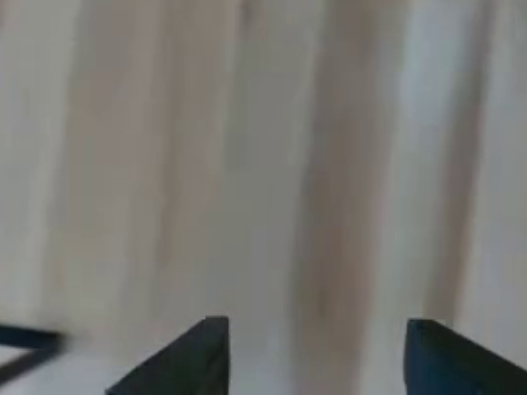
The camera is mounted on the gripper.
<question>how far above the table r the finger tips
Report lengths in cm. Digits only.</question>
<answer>21.7</answer>
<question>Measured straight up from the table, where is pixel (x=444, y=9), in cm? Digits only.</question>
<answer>0.0</answer>
